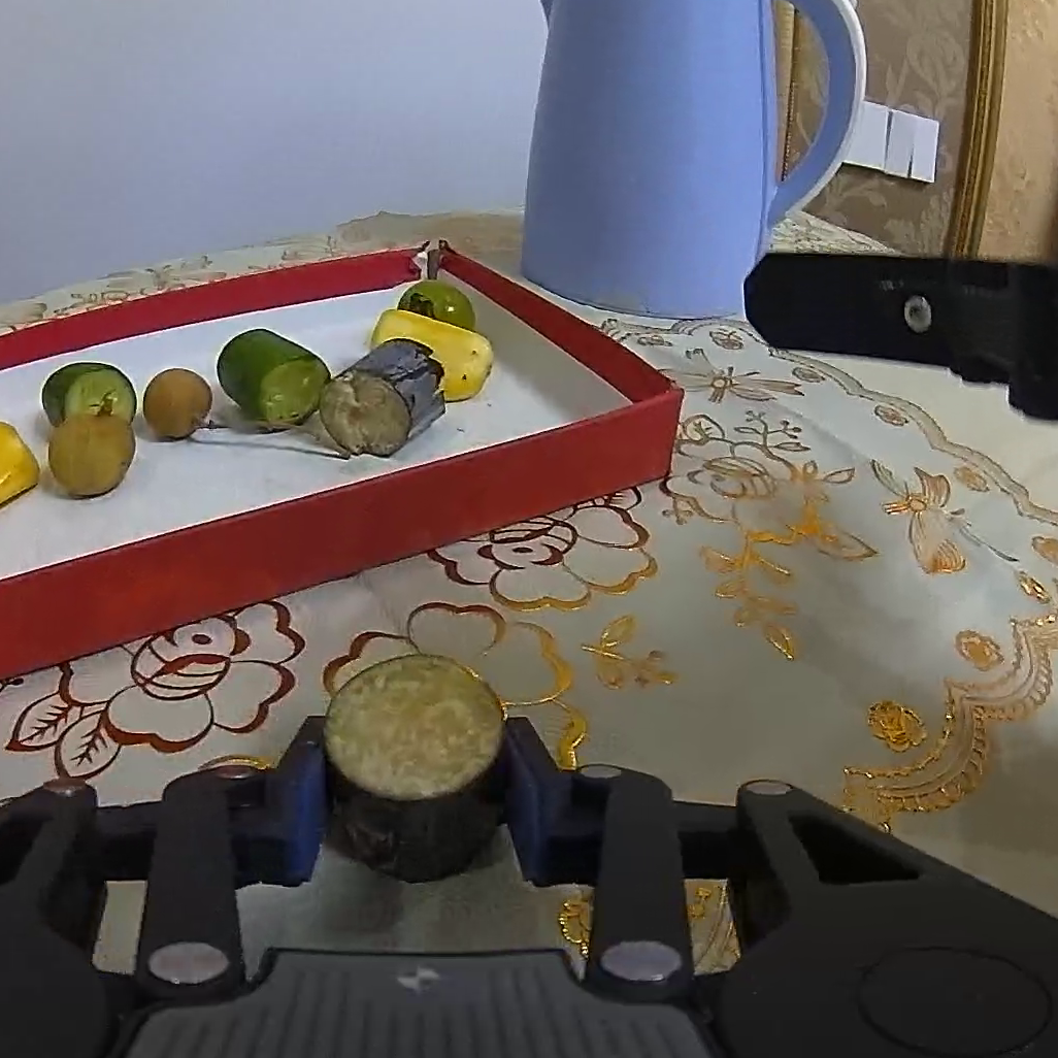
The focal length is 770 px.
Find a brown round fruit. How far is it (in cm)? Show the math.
Location: (178, 397)
Edge pixels: (150, 428), (202, 376)
Apparent size = √((202 − 150)² + (428 − 376)²) = 74 px
Real size ≈ 2.7 cm
Depth = focal length × real size / apparent size = 770 × 2.7 / 74 = 28.1 cm
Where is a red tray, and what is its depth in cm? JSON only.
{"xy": [41, 593], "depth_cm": 17.5}
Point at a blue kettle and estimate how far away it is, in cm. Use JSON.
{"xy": [655, 193], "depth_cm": 37.3}
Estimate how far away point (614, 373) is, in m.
0.280
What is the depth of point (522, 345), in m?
0.326
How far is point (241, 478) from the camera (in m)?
0.263
